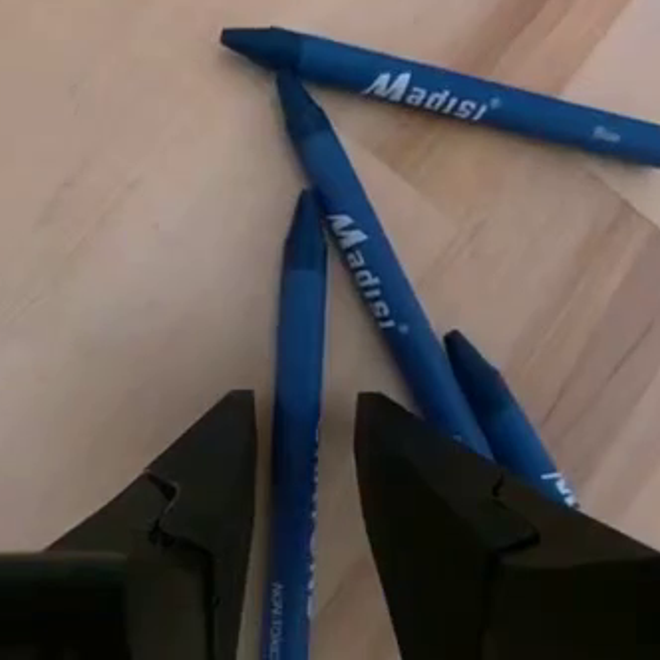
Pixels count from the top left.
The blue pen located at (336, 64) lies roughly six centimetres from the fingertips.
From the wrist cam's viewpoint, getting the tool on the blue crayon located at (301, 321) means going up.
